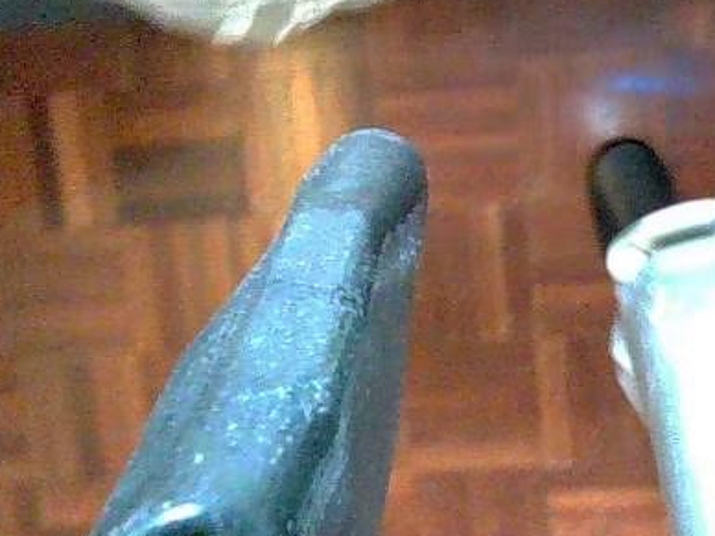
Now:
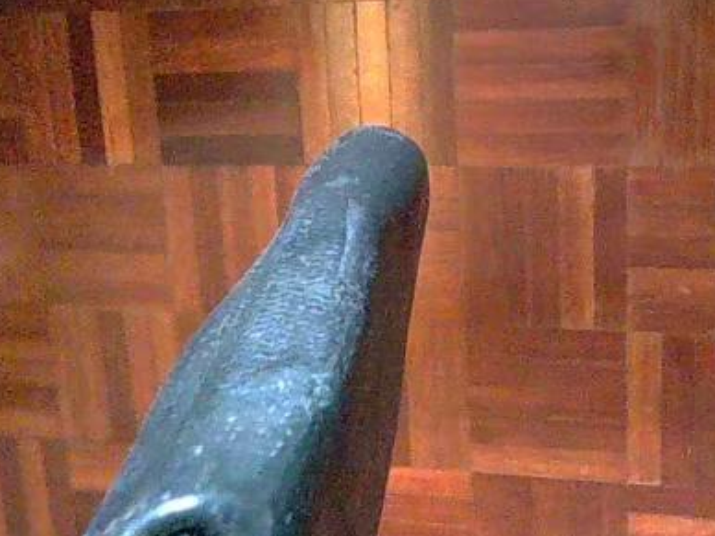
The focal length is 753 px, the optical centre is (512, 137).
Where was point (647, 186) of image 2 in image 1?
[543, 217]
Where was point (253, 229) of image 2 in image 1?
[207, 278]
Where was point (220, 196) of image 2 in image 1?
[175, 249]
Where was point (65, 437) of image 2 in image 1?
[34, 482]
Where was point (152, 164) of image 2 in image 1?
[109, 226]
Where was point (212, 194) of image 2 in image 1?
[167, 248]
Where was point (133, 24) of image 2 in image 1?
[88, 104]
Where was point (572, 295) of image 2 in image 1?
[488, 312]
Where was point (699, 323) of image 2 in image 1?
[593, 326]
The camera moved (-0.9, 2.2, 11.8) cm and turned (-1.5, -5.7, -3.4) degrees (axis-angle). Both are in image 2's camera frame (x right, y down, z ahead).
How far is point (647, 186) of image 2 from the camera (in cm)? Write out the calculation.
Same point in image 1: (543, 217)
Lens distortion: small
Corrected for the turn = (543, 217) rotated by (1.5, 5.7, 3.4) degrees = (614, 202)
Shift in x = 614 − 647 = -33 px
Pixels from centre = 614 − 512 = 102 px
Depth = (focal length × move right − pixels from centre × move ahead) / shift = (753 × (-0.9) − 102 × 11.8) / (-33) = (-677.7 − 1203.6) / (-33) = -1881.3 / (-33) = 57.0 cm
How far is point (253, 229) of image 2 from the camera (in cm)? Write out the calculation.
Same point in image 1: (207, 278)
Lens distortion: small
Corrected for the turn = (207, 278) rotated by (1.5, 5.7, 3.4) degrees = (285, 238)
Shift in x = 285 − 253 = 32 px
Pixels from centre = 285 − 512 = -227 px
Depth = (focal length × move right − pixels from centre × move ahead) / shift = (753 × (-0.9) − (-227) × 11.8) / 32 = (-677.7 − (-2678.6)) / 32 = 2000.9 / 32 = 62.5 cm
